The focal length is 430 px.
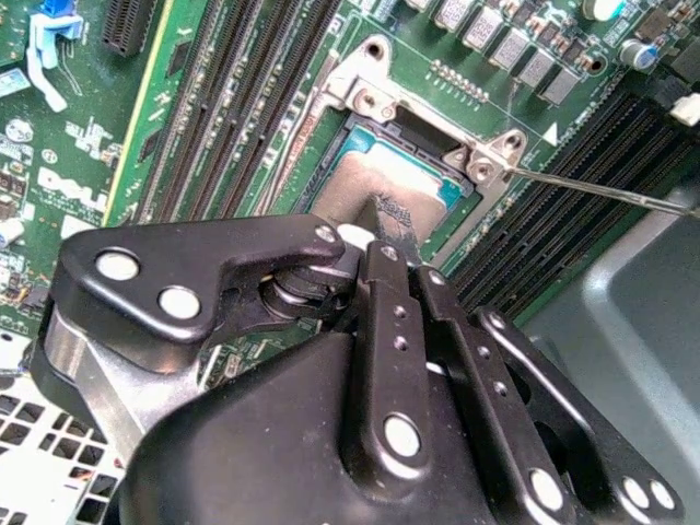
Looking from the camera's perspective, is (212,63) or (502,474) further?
(212,63)

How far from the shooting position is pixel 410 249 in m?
0.131

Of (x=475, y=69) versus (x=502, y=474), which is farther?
(x=475, y=69)

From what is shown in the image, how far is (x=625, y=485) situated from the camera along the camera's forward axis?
86 mm

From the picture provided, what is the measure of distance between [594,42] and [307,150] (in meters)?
0.094

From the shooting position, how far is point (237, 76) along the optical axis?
0.440 ft

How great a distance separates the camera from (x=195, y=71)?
0.132m

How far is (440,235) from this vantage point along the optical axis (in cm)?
16.9

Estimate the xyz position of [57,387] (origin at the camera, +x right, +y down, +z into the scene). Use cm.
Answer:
(-5.1, 2.2, 7.5)

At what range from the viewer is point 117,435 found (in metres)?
0.064

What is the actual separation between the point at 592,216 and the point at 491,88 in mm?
64

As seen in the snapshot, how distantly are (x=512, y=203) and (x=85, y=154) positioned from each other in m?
0.155

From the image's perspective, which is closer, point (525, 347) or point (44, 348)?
point (44, 348)

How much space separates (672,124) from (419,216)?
8.5 centimetres

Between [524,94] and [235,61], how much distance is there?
0.300ft

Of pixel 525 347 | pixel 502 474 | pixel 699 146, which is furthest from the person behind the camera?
pixel 699 146

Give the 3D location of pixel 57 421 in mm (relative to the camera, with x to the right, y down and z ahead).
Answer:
(-163, 90, 239)

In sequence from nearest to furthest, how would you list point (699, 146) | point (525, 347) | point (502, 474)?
point (502, 474) < point (525, 347) < point (699, 146)

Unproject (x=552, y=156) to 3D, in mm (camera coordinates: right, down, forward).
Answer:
(71, -36, 150)

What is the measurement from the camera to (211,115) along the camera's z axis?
0.140m

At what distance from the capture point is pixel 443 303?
111mm

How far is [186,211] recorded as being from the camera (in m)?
0.161

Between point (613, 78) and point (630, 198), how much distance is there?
53mm
